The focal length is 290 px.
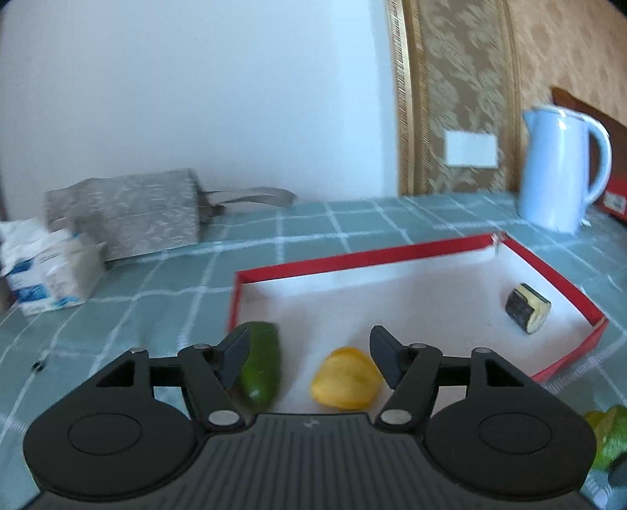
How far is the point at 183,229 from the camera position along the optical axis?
1.357 feet

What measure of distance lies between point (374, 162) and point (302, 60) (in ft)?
1.062

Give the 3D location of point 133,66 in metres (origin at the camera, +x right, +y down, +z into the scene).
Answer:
(-0.452, -0.494, 0.517)

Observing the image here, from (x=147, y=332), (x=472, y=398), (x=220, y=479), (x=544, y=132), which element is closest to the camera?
(x=220, y=479)

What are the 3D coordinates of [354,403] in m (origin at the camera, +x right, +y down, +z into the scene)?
(0.026, 0.085, 0.161)

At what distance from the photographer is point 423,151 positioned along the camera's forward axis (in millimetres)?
622

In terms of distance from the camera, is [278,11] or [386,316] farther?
[278,11]

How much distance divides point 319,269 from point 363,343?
98mm

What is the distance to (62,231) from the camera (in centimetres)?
28.5

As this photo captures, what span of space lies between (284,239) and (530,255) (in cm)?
33.1

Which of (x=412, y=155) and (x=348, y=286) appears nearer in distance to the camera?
(x=348, y=286)

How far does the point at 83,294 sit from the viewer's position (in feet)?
0.984

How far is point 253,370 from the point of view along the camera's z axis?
17.6cm

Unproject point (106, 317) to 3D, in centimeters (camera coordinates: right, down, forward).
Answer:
(-23.8, 6.6, 27.5)

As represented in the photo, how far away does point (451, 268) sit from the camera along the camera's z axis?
0.312m

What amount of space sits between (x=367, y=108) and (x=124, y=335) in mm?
701

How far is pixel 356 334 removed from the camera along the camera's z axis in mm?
238

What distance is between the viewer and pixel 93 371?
20.1cm

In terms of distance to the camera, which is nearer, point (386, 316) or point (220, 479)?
point (220, 479)

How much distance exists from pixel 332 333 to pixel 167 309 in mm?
179

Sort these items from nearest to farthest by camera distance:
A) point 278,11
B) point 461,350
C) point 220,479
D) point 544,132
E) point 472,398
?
point 220,479, point 472,398, point 461,350, point 544,132, point 278,11

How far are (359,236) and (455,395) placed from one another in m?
0.284

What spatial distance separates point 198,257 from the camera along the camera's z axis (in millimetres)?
397
